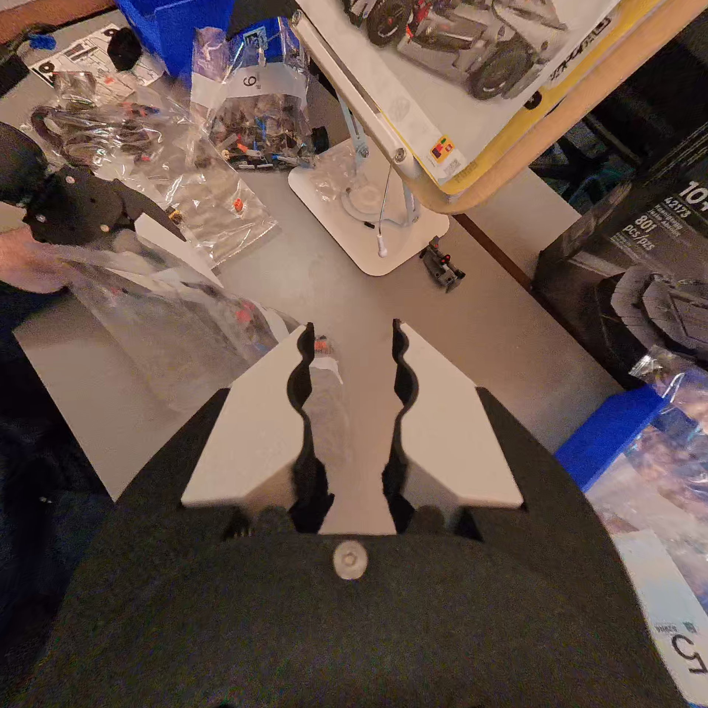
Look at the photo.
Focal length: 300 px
How distant is the spot at pixel (x=67, y=298) from the spot at pixel (x=528, y=254)? [centimeters]

64.9 cm

distance camera the spot at pixel (x=0, y=295)
[centimeters]

33.3 cm

what is distance of the spot at pixel (x=460, y=254) to the camera
[centimeters]

44.9 cm

which one closer to camera, the spot at pixel (x=631, y=291) or the spot at pixel (x=67, y=298)?

The spot at pixel (x=631, y=291)

Estimate the true distance between the spot at pixel (x=0, y=295) and the spot at pixel (x=460, y=254). [centimeters]

57.5 cm

Find the distance between the spot at pixel (x=528, y=254) and the camera. [centimeters]

45.8 cm

Estimate the distance between the camera and the spot at pixel (x=524, y=149). [centimeters]

22.9 cm

